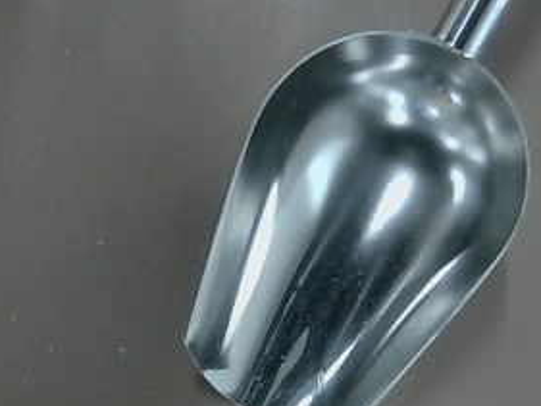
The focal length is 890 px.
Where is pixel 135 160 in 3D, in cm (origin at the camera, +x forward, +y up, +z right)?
(34.7, 1.6, -5.2)

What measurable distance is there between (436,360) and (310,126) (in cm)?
9.9

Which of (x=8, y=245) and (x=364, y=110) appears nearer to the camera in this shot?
(x=364, y=110)

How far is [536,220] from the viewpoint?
33.5cm

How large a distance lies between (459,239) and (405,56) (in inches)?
2.58

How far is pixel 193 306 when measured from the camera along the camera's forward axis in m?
0.335

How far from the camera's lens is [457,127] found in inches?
12.22

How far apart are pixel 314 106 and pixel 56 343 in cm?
13.1

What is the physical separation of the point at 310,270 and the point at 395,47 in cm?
8.2

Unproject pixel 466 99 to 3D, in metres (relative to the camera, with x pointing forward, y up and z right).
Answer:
(0.304, 0.035, 0.067)

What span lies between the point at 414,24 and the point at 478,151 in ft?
0.226

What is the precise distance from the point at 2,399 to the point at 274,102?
0.494 feet

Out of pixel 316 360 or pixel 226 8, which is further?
pixel 226 8

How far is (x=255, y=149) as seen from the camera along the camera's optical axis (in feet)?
1.019

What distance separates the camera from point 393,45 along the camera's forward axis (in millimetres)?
304

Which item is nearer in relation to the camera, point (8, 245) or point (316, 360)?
point (316, 360)

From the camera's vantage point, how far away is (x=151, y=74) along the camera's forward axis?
1.158ft

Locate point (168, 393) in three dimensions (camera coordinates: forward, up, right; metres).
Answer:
(0.330, -0.071, -0.038)

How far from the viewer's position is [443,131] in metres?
0.313

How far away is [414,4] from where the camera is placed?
35.2 centimetres

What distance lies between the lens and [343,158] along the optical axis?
0.318 metres
